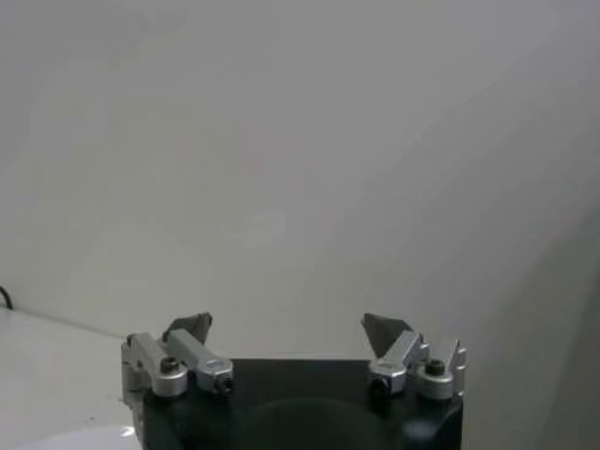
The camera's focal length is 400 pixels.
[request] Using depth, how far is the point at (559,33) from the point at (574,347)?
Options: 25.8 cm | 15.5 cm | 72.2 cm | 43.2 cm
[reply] 43.2 cm
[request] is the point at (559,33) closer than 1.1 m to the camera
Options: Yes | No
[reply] Yes
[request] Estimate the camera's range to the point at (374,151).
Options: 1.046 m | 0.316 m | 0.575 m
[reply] 0.575 m
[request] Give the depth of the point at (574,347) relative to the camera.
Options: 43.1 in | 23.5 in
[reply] 23.5 in
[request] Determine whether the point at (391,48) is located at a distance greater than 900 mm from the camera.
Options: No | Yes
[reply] No
